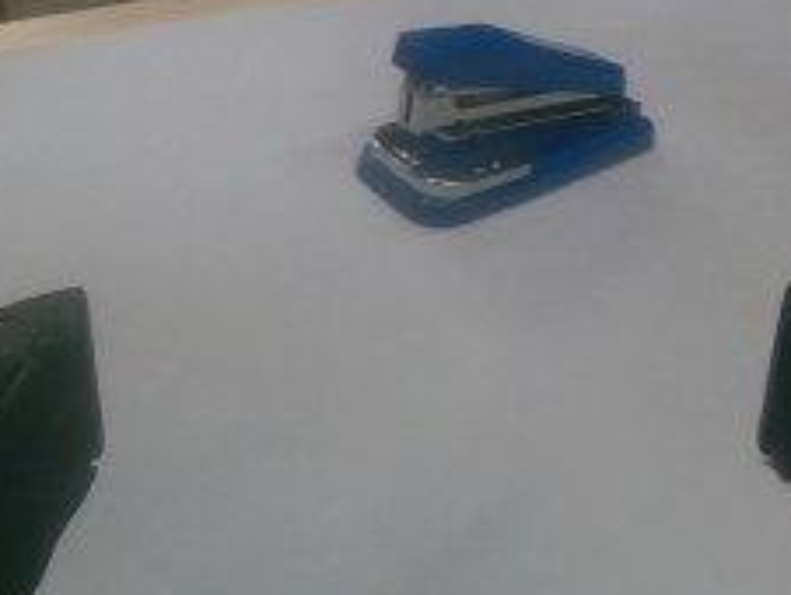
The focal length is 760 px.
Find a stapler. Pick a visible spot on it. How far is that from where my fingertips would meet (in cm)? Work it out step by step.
Where the fingertips would meet: pixel (418, 323), depth ≈ 11.4 cm
Stapler: pixel (519, 117), depth ≈ 30.1 cm
Ahead = object depth − fingertip depth = 30.1 − 11.4 = 18.7 cm
Right of the fingertips ≈ 5.6 cm
Down from the fingertips ≈ -7.0 cm
Distance = √(ahead² + right² + down²) = √(18.7² + 5.6² + (-7.0)²) = 20.7 cm
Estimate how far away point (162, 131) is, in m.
0.330
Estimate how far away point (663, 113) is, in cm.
37.2
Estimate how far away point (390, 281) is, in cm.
25.6
